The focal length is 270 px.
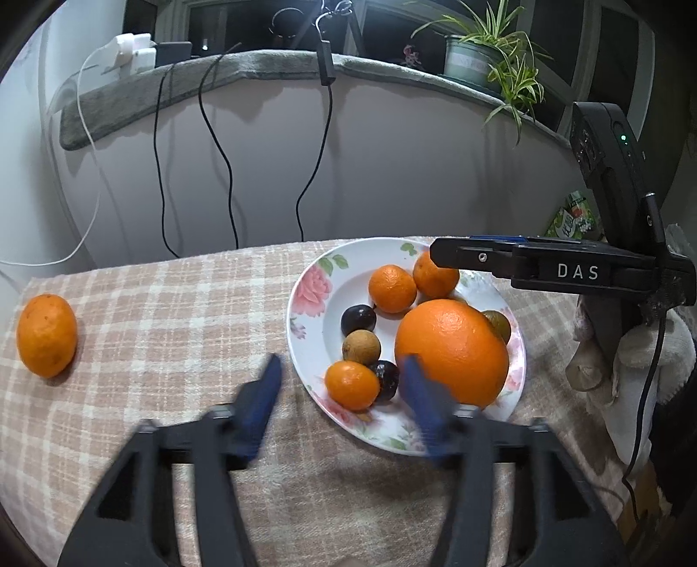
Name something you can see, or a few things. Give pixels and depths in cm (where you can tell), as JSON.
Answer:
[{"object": "potted plant", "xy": [488, 66]}, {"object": "floral white plate", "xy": [313, 345], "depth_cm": 16.3}, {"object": "small mandarin", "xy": [352, 385], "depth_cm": 13.0}]

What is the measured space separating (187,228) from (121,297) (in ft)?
0.795

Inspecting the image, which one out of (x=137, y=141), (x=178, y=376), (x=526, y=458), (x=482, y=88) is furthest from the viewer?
(x=482, y=88)

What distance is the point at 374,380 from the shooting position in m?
0.136

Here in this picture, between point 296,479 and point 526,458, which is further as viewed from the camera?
point 296,479

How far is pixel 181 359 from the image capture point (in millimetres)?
165

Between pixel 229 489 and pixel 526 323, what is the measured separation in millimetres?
289

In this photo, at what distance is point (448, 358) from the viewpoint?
12.7cm

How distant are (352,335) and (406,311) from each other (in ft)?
0.208

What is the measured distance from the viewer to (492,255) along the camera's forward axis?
12.3cm

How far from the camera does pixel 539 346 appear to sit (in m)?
0.213

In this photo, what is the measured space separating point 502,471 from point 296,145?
1.457 ft

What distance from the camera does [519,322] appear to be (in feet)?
0.766

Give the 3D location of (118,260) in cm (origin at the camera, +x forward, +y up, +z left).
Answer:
(37.7, 5.7, 43.1)

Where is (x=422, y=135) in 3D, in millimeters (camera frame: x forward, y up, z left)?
(381, 258, -133)

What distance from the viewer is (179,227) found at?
38.7 centimetres

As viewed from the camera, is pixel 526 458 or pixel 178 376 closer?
pixel 526 458

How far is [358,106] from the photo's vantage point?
325 mm
